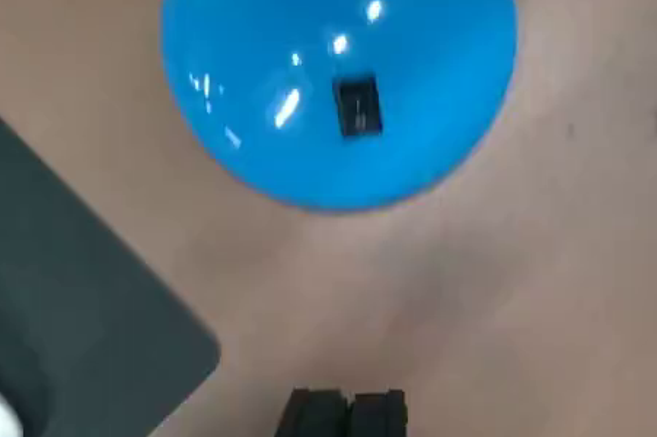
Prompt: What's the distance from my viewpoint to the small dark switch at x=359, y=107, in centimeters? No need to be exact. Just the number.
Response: 21

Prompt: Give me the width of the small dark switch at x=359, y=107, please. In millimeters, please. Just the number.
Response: 15

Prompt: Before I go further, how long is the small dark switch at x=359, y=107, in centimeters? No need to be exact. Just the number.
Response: 2

